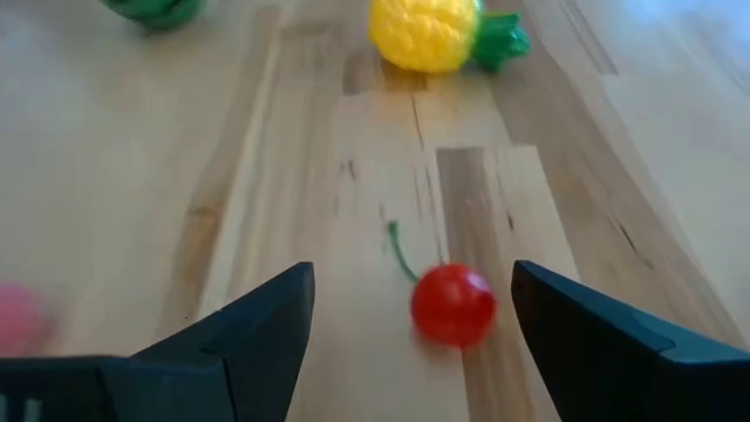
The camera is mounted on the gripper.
Compute the x-y correction (tool frame, no approach) needed to point the gripper at the small red cherry seen at column 451, row 306. (Unit: metres) Digits only. Count right and up as positive.
=> [+0.011, -0.010]
